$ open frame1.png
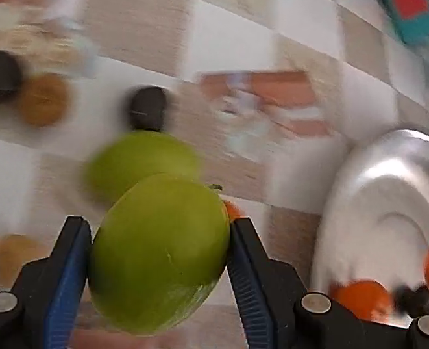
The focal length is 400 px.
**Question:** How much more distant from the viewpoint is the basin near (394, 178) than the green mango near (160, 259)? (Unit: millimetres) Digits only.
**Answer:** 196

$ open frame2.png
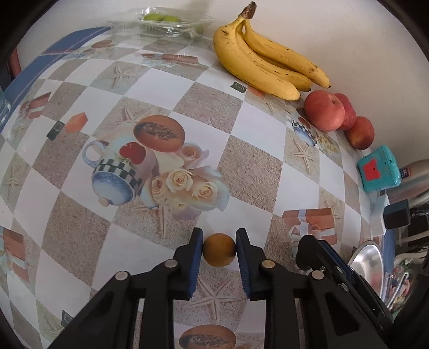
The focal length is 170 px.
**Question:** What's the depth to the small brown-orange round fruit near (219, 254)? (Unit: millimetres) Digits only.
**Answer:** 104

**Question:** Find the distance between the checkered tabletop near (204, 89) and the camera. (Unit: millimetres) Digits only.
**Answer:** 176

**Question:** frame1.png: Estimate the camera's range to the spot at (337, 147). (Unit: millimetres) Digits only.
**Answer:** 275

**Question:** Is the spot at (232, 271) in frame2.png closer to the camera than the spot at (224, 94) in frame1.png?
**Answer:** Yes.

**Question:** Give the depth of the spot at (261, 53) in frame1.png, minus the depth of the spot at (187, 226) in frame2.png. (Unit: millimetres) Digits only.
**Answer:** 130

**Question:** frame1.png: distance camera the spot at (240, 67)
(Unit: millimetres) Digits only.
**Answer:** 249

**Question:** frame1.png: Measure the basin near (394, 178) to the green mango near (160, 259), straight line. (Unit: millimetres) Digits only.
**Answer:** 251

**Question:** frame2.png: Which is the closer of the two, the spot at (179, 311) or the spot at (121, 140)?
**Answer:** spot at (179, 311)

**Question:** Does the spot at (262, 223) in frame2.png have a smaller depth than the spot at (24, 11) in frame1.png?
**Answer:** Yes.

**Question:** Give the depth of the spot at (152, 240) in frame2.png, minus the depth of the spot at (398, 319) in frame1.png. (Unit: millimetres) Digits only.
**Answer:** -159

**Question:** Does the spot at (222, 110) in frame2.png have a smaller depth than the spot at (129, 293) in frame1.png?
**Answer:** No.

